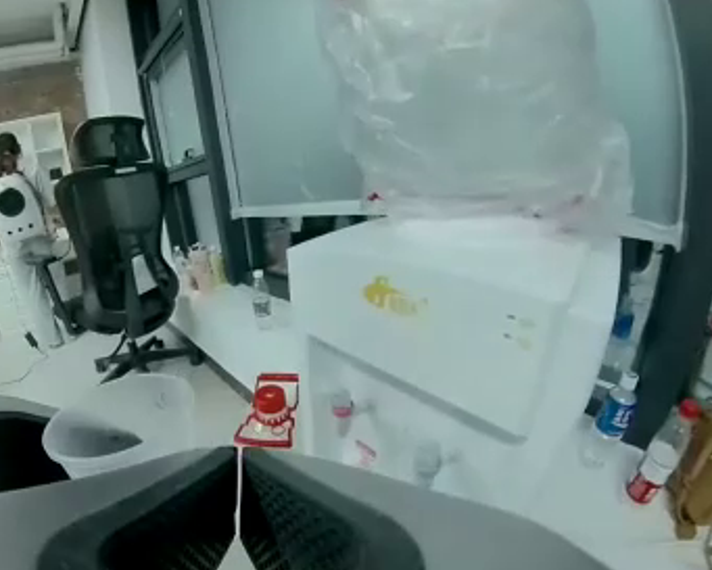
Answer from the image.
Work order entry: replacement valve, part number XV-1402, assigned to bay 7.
Q: From the camera, how far is the point at <491, 479>? Round it. Spell it out.
A: twenty-seven centimetres
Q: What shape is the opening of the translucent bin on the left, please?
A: Round, seen as an oval
Q: Let me know whether the spot at <115, 435> is farther from the camera than 20 centimetres. Reply YES or NO.
A: NO
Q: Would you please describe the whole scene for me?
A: This is an indoor space seen from behind a gripper, with a white water dispenser in the middle and a large clear plastic bag on top of it. A black office chair and a translucent bin are on the left, while several plastic bottles stand near the windows and on the right. A white robot-like machine can be seen in the background at the far left.
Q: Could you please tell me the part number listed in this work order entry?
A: The part number listed is XV-1402.
Q: how far away is the point at <447, 207> from the camera in this shot
Round it. Spell it out.
A: twenty-nine centimetres
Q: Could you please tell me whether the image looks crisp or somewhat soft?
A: The image looks somewhat soft and slightly blurry, with limited fine detail.
